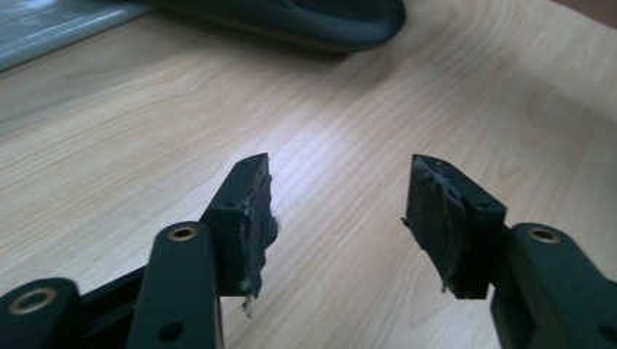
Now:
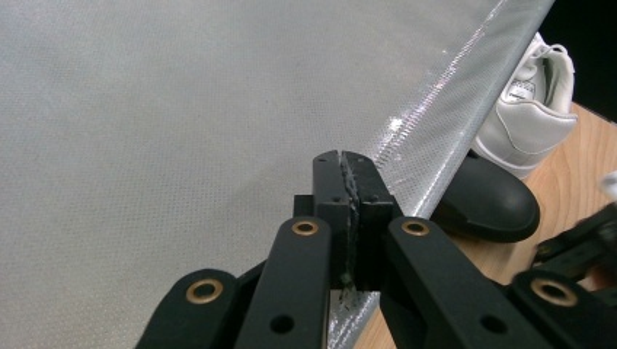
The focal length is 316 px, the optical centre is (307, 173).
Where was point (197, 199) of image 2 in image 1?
out of view
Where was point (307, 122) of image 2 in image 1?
out of view
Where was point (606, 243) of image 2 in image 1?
out of view
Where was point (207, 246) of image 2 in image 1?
out of view
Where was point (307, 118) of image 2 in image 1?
out of view
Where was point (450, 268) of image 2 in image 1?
on the gripper
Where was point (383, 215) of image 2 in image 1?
on the gripper
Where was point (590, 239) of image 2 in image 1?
out of view
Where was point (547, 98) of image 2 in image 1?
out of view
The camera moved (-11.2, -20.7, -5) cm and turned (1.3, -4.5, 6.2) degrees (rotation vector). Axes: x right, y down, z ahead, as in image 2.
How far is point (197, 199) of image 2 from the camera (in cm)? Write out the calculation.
Match in image 1: out of view, so can't triangulate
Depth by eye ≈ 13.2 cm
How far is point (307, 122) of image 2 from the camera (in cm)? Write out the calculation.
Match in image 1: out of view, so can't triangulate
Depth by eye ≈ 16.1 cm
